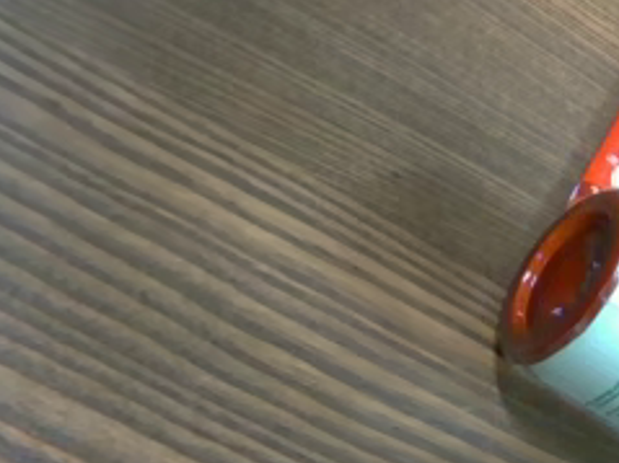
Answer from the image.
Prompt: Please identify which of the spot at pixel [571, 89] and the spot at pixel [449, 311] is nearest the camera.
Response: The spot at pixel [449, 311].

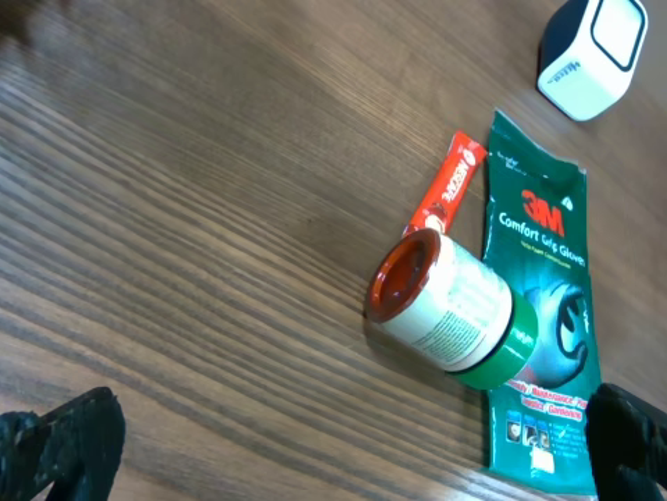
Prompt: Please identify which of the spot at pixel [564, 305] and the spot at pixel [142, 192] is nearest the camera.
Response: The spot at pixel [142, 192].

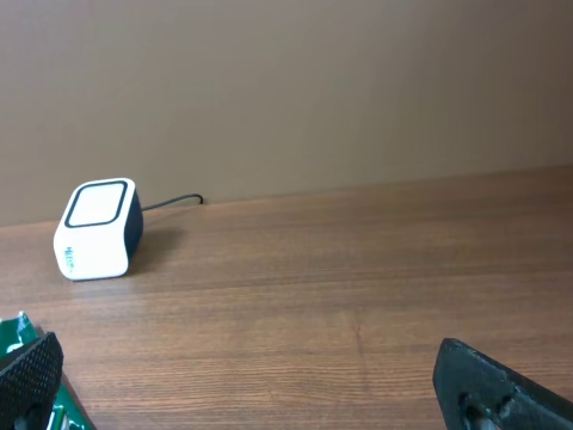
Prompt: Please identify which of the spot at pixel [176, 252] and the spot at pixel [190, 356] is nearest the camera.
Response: The spot at pixel [190, 356].

